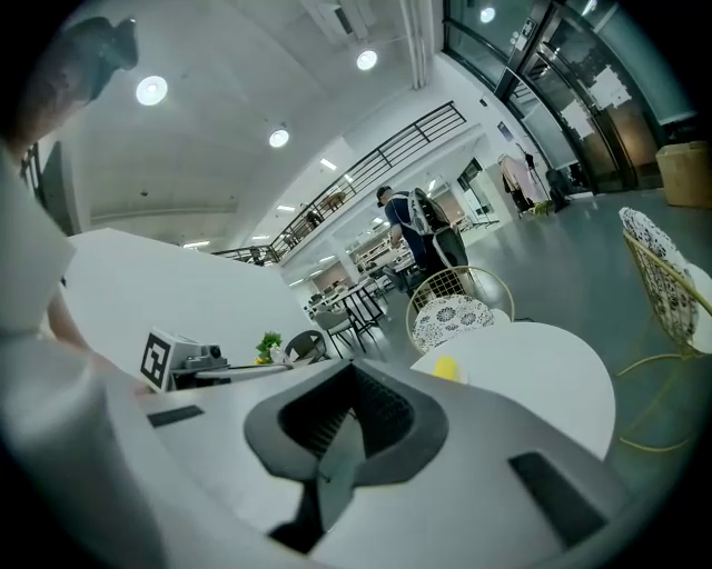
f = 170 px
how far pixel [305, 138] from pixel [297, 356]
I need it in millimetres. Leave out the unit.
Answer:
4999
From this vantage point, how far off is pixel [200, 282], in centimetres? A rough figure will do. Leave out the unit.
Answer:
213
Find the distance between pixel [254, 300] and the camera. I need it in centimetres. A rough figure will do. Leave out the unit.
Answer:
291
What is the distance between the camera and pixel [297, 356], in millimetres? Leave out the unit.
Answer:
1988
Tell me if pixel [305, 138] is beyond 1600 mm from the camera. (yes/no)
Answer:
Yes
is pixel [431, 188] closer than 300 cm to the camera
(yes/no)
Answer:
No
